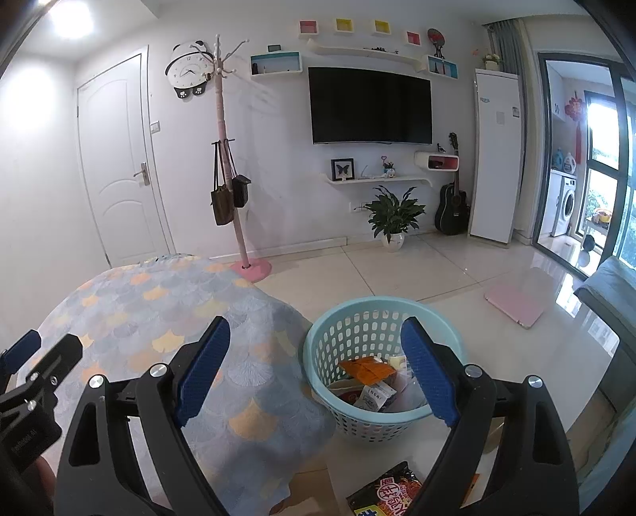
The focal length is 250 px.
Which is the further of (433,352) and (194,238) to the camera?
(194,238)

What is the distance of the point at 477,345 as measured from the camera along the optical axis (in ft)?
1.984

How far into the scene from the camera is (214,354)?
0.092 metres

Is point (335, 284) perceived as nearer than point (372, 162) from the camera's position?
Yes

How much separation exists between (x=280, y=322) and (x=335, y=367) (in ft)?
0.594

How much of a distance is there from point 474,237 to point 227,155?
7.821 ft

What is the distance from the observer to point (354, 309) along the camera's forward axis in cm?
47.2

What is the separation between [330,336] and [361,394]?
133 mm

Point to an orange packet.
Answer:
(367, 370)

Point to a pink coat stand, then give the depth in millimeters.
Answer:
(238, 222), 1677 millimeters

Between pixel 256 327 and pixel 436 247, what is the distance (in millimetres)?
2059

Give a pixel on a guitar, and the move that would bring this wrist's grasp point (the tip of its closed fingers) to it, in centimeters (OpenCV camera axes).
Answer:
(453, 206), offset (134.2, -54.4, 199.6)

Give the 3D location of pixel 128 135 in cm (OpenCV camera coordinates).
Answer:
(-157.3, -102.4, 138.2)

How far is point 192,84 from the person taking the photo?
1317 mm

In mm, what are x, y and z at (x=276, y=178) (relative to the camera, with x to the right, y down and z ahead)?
(-326, -624, 1830)

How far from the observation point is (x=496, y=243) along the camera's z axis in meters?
2.021

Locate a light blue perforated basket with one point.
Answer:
(359, 317)

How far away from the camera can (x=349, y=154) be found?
184.4 cm

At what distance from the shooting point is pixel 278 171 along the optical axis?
71.19 inches

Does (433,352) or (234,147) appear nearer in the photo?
(433,352)

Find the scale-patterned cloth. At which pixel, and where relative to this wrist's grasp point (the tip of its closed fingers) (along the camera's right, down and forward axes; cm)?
(158, 317), offset (-26.6, 6.3, 20.9)

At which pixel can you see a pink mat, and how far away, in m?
(514,305), 0.718 m

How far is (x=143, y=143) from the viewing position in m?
1.456
